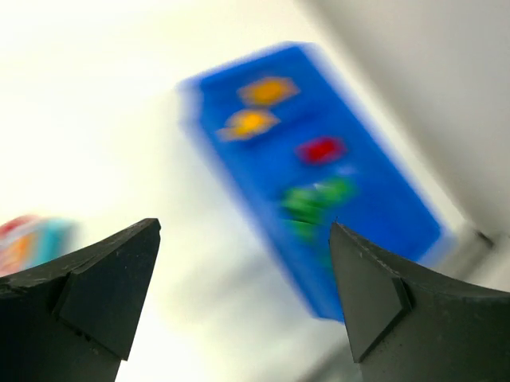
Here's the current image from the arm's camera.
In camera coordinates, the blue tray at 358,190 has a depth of 48.0 centimetres.
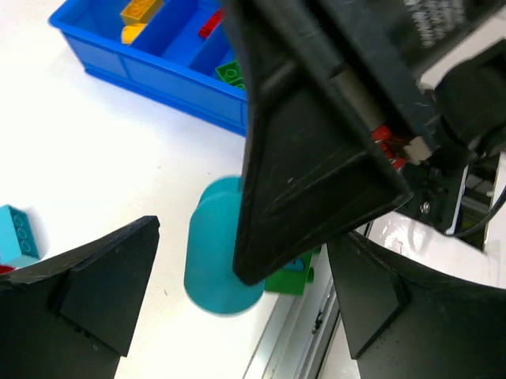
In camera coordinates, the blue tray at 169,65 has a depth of 33.9 centimetres.
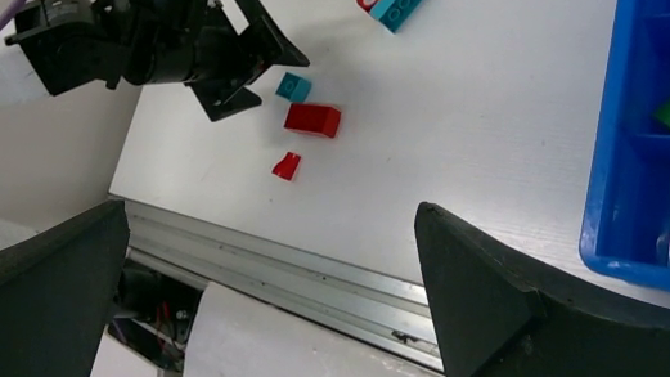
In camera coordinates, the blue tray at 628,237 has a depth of 31.8 centimetres.
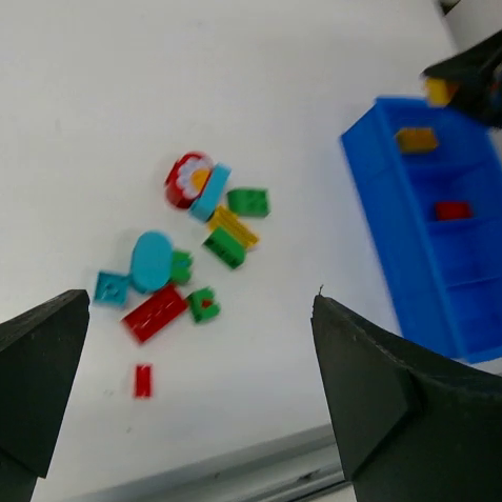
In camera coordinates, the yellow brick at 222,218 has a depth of 46.5 centimetres.
